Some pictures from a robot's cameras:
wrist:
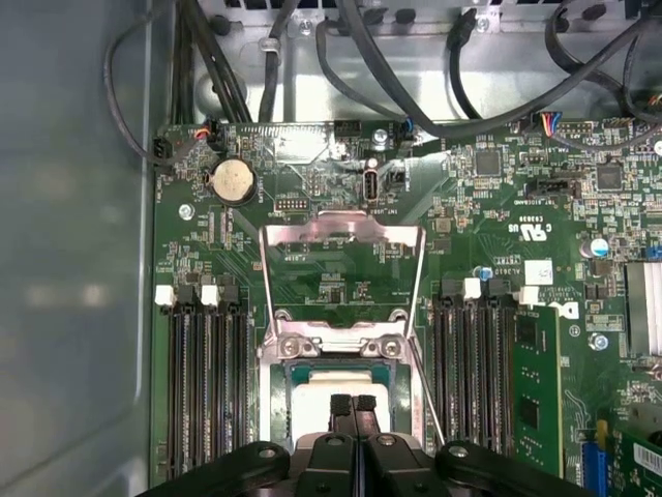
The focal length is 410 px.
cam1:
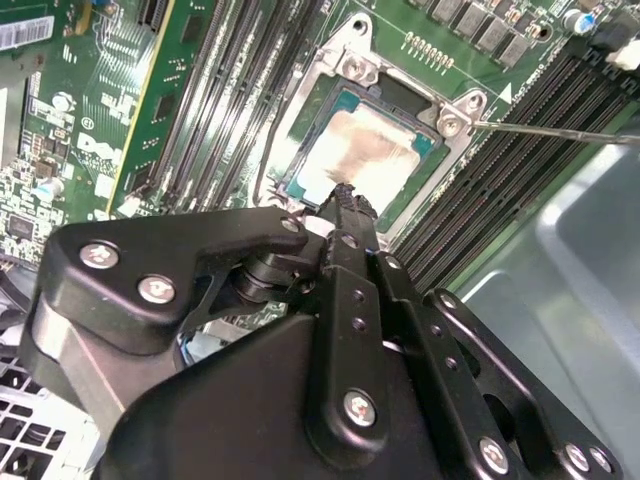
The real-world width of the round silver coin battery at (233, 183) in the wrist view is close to 2.2 cm.
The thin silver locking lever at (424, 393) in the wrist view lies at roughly 18.9 cm from the camera.
